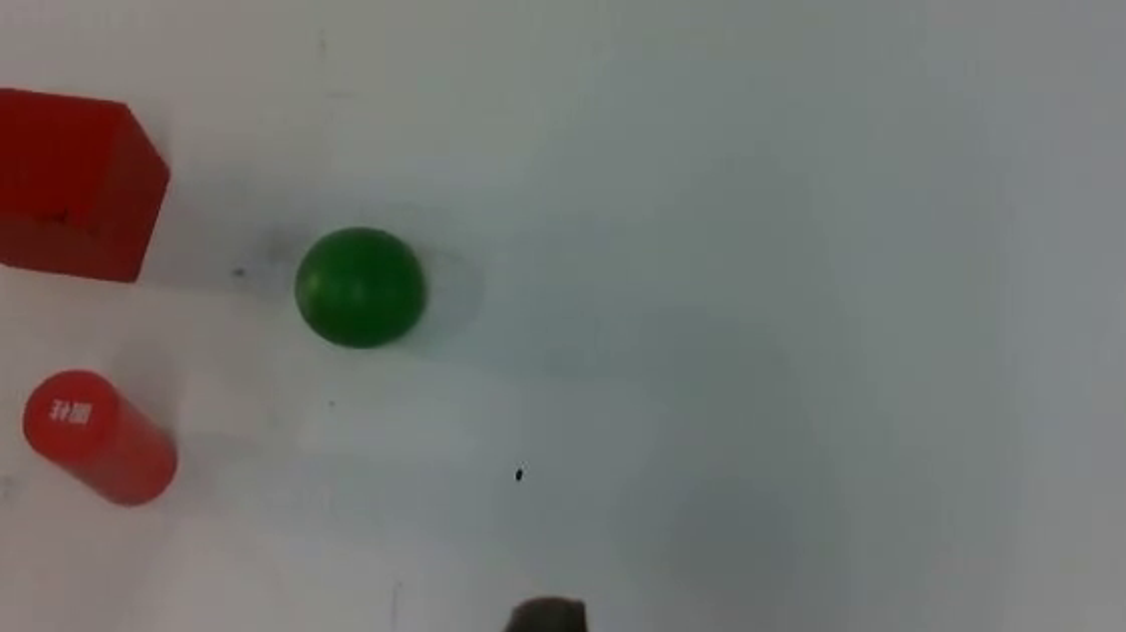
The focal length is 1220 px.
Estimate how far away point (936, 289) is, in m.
0.46
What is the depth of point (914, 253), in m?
0.47
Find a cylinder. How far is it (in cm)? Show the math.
Location: (77, 422)
Opposite edges: (75, 476), (126, 401)
Size in the image = √((126 − 75)² + (476 − 401)²) = 91 px
Real size ≈ 2.7 cm
Distance = focal length × real size ÷ size in the image = 1220 × 2.7 ÷ 91 = 36.2 cm
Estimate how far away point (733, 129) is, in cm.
48.5
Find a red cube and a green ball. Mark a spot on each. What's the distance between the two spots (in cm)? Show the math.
Red cube: at (83, 171), depth ≈ 40.9 cm
Green ball: at (358, 281), depth ≈ 41.1 cm
Difference in the image plane ≈ 9.7 cm
Depth difference = 41.1 − 40.9 = 0.2 cm
Total distance = √(difference in the image plane² + depth difference²) = √(9.7² + 0.2²) = 9.7 cm
